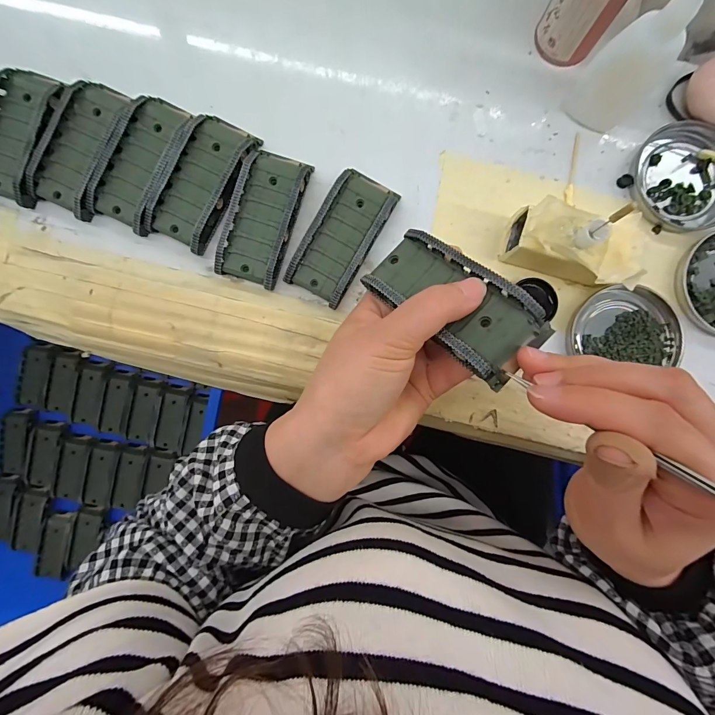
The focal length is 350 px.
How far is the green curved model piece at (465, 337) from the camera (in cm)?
18.8
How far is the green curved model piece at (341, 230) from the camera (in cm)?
25.3
